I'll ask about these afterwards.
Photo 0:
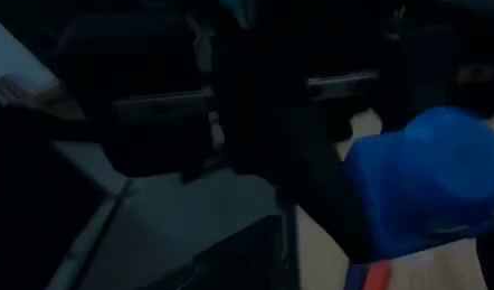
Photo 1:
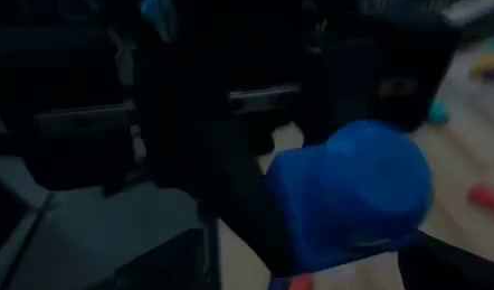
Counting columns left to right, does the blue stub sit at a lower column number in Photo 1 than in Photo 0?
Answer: yes
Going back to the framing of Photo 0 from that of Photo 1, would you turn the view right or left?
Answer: left
